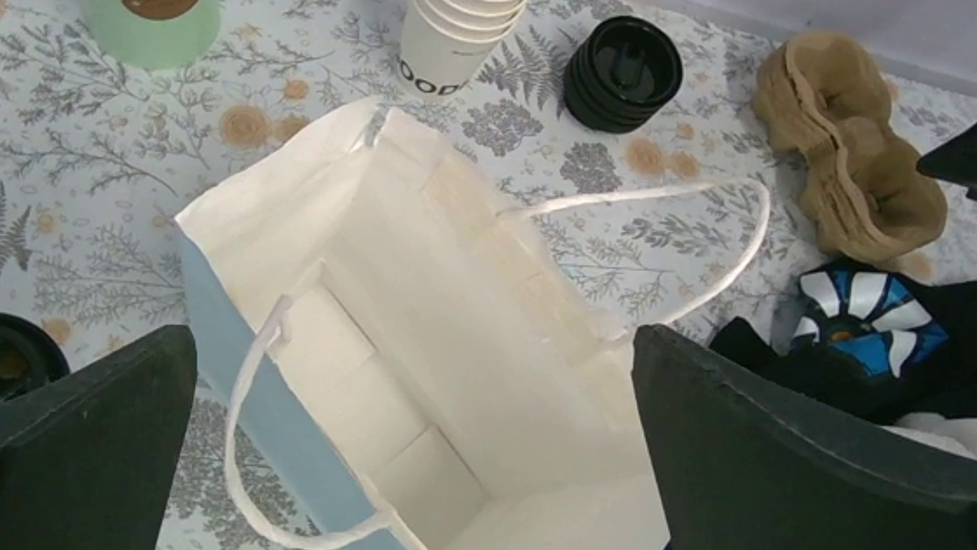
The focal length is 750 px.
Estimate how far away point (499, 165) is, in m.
0.65
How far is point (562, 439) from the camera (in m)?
0.41
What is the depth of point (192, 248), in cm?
29.7
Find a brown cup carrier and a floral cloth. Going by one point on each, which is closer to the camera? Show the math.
Brown cup carrier: at (874, 206), depth ≈ 69.3 cm
Floral cloth: at (47, 151), depth ≈ 55.8 cm
Compare the depths: 55.8 < 69.3
Closer: floral cloth
